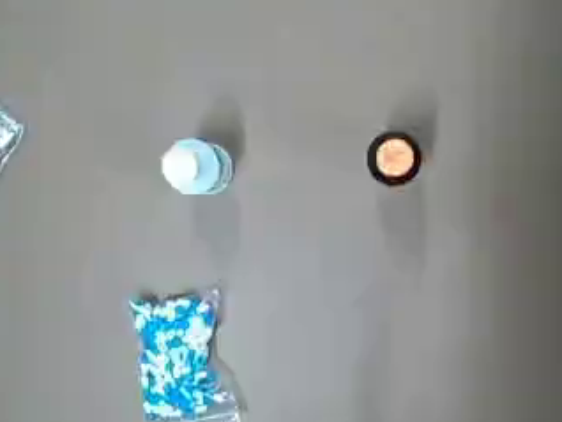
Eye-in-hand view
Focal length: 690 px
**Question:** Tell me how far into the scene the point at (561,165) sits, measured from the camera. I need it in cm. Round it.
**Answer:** 61 centimetres

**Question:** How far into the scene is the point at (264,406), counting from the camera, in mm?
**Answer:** 654 millimetres

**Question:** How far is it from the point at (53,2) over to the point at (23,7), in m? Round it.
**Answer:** 0.03 metres

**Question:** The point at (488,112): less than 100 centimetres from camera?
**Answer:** yes

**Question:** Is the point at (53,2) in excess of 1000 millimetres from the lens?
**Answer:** no

